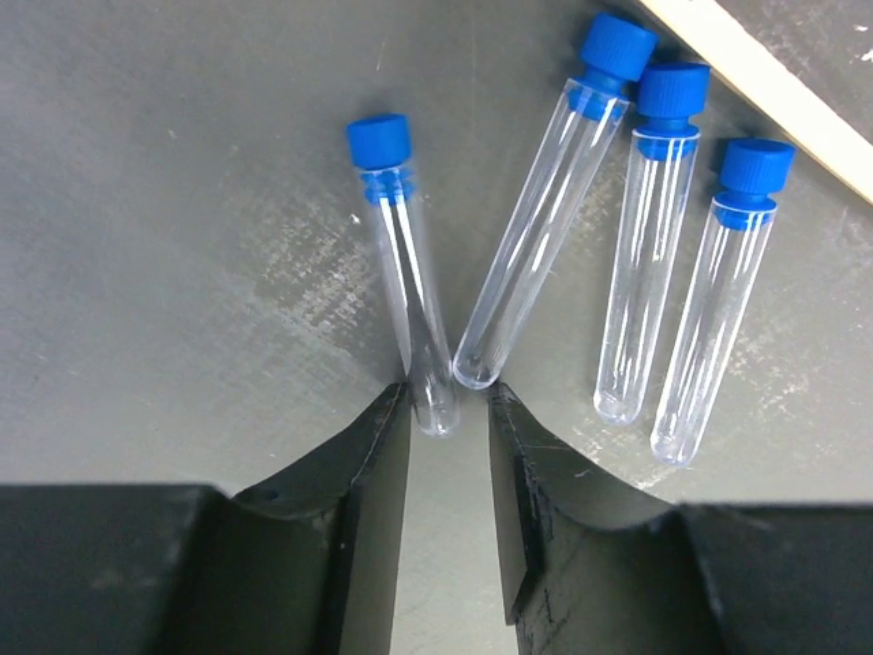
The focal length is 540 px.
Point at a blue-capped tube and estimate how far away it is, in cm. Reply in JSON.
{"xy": [756, 167], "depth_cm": 10.7}
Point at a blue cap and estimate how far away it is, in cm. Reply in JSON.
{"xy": [379, 143], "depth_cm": 11.0}
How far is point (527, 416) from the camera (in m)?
0.114
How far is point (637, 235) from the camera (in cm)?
12.4
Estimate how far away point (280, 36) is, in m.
0.107
